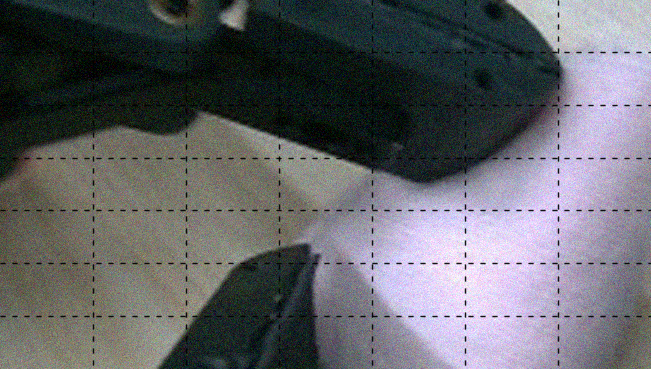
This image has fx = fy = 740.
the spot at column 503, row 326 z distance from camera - 92 mm
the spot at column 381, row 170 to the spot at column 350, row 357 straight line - 26 mm
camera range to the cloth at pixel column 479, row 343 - 92 mm
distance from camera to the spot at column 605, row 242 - 94 mm
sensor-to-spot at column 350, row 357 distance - 91 mm
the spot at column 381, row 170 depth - 101 mm
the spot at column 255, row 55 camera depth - 90 mm
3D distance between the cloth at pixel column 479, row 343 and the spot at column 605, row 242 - 22 mm
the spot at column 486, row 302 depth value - 93 mm
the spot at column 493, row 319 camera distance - 92 mm
